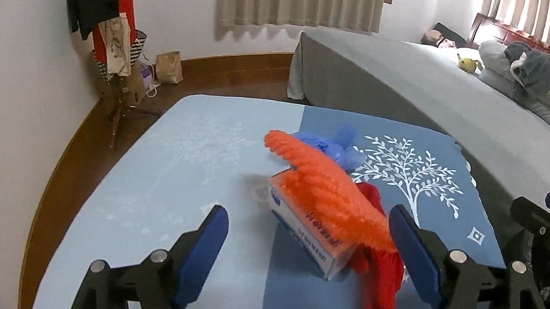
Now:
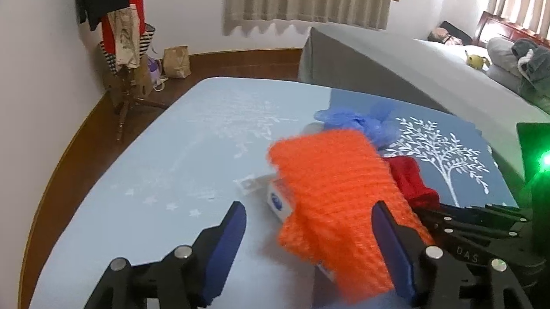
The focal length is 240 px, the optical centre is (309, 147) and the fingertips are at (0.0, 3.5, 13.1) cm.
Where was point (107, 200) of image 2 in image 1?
[93, 223]
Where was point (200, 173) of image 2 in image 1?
[171, 199]
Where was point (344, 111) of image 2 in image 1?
[309, 136]
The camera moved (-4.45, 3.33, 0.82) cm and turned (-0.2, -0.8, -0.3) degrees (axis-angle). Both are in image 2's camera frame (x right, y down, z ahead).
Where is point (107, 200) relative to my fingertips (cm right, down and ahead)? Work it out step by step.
In image 1: (93, 223)
Lens distortion: too large to triangulate
Depth by eye: about 19.3 cm
Right of the camera: about -22.9 cm
Down from the camera: about 6.0 cm
Offset = (right, down, depth) - fingertips = (-22.9, 6.0, 19.3) - (0.0, 3.5, 13.1) = (-22.9, 2.5, 6.2) cm
Between the fingers? no
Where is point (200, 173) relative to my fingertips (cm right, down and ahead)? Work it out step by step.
In image 1: (171, 199)
Lens distortion: too large to triangulate
Depth by eye: about 25.2 cm
Right of the camera: about -12.4 cm
Down from the camera: about 2.9 cm
Offset = (right, down, depth) - fingertips = (-12.4, 2.9, 25.2) - (0.0, 3.5, 13.1) = (-12.4, -0.6, 12.1) cm
Between the fingers? no
